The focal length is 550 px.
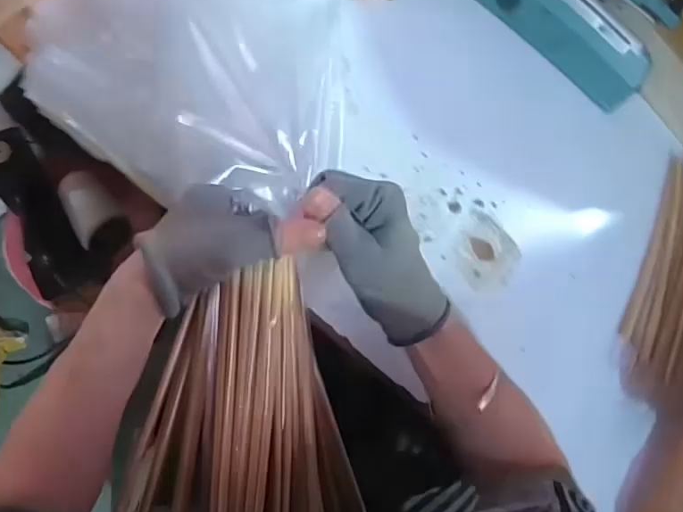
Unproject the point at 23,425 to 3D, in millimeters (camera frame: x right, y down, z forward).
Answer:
(-184, 110, 280)

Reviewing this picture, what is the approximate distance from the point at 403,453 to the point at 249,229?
11.93 inches

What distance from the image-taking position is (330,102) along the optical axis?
0.426 m

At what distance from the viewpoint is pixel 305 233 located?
0.321 meters

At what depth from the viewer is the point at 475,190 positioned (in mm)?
517

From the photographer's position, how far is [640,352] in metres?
0.544

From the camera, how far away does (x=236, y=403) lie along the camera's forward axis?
13.05 inches

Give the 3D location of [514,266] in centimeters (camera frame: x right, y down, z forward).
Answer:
(17.0, 1.4, 51.8)

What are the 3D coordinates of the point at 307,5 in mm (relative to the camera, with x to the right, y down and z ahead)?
(-23, -212, 432)

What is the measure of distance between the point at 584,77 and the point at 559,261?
22.3 centimetres

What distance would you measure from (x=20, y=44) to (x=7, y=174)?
22.2 centimetres

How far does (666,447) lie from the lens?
0.501m

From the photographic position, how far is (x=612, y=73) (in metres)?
0.560

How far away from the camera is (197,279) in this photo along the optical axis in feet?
1.007

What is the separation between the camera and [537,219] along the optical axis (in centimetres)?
53.9
